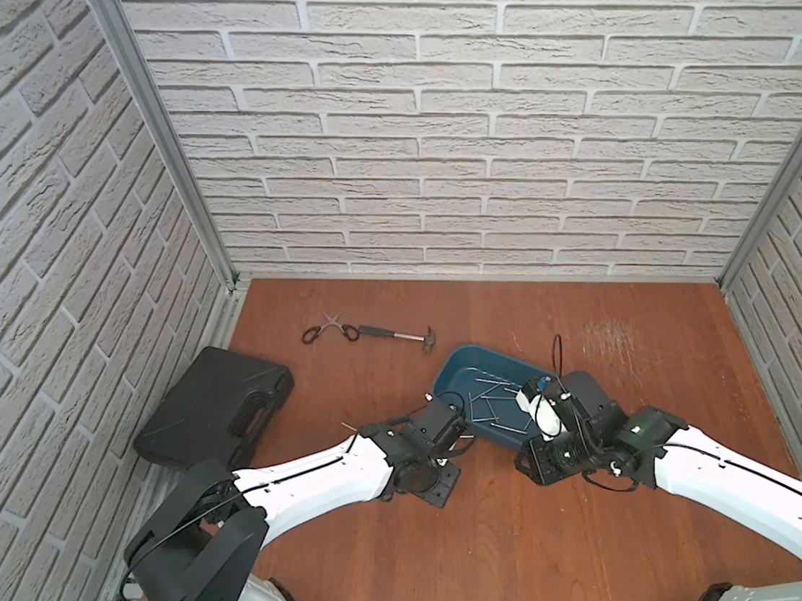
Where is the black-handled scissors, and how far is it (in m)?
(311, 335), 1.120 m
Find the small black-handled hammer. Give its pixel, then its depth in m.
(428, 340), 1.103 m
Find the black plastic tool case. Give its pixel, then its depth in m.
(221, 392), 0.965 m
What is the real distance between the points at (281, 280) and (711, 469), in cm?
100.9
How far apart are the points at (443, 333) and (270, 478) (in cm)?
66.8
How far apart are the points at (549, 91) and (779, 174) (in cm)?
50.2
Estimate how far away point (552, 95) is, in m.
0.932
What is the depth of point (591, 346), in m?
1.103
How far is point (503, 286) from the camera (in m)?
1.224
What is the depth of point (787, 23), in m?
0.838
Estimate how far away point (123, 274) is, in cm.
87.3
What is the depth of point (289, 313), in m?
1.166
